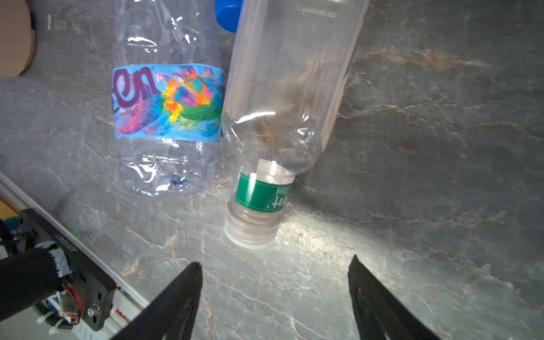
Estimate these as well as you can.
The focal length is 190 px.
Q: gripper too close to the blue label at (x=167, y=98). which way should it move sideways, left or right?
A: Right
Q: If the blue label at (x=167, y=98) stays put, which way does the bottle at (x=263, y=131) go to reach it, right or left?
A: Left
